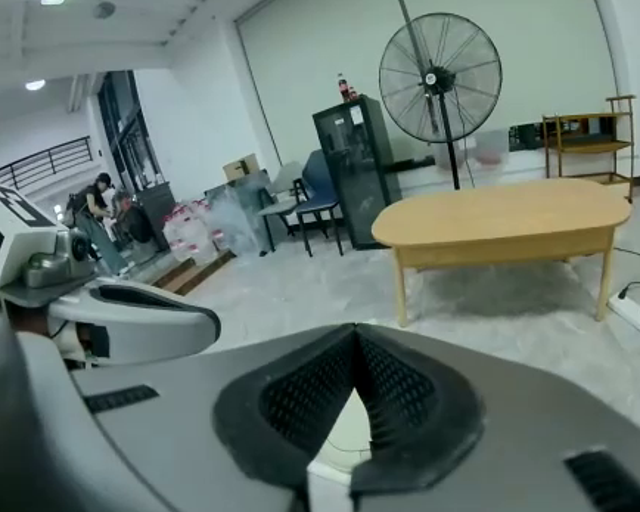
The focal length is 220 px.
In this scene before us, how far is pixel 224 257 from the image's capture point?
252.2cm

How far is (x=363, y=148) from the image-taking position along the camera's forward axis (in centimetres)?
127.0

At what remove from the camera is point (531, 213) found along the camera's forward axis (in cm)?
53.1

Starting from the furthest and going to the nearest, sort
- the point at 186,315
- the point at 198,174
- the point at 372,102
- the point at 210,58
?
the point at 198,174 → the point at 210,58 → the point at 372,102 → the point at 186,315

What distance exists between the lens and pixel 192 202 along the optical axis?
2739mm

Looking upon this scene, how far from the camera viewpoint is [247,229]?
7.382 feet

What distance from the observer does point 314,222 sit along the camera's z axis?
2502mm

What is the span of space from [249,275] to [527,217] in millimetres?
2018

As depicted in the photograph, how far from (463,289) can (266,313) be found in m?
1.17

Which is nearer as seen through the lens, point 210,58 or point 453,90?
point 453,90

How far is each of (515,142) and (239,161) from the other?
9.214ft

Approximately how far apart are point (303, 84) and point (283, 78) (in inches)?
9.86

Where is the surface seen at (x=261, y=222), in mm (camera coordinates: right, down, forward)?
(-612, -343, 2312)

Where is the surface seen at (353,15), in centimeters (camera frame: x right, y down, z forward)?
(20.0, -209.0, 127.1)

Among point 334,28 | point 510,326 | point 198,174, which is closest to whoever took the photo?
point 510,326

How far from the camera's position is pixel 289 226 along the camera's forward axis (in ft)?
8.75

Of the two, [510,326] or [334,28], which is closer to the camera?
[510,326]

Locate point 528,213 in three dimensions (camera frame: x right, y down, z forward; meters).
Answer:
(0.691, -0.120, 0.539)

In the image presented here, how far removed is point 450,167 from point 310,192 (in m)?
1.25

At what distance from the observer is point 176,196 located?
142.51 inches

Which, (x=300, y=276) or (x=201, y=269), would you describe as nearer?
(x=300, y=276)

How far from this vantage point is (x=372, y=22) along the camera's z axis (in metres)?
1.25

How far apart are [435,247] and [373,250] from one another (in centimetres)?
97.3
